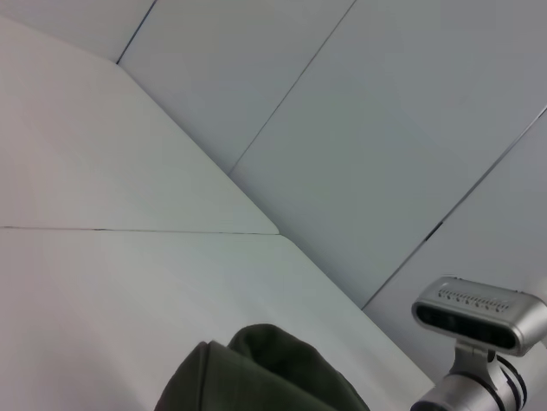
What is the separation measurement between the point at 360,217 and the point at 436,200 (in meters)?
0.136

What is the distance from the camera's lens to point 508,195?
34.23 inches

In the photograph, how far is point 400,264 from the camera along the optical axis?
0.937m

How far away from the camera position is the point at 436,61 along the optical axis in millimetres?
925

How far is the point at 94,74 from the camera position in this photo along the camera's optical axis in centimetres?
104.2

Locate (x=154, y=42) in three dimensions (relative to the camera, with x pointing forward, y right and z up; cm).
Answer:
(117.5, -26.3, 36.0)

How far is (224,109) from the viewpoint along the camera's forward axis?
43.41 inches

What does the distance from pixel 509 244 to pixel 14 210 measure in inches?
28.65

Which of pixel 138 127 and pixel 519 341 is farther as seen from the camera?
pixel 138 127

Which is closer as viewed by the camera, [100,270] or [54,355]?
[54,355]

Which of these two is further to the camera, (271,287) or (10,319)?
(271,287)

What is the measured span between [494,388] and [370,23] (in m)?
0.745

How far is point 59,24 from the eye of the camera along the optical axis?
3.436 ft

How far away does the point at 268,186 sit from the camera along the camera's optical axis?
1.054m

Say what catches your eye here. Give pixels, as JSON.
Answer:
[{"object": "shirt", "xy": [267, 379]}]

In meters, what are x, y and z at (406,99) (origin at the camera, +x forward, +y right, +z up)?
(0.945, 0.236, 0.189)

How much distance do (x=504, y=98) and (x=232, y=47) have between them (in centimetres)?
53.3

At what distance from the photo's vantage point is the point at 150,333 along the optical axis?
0.492m
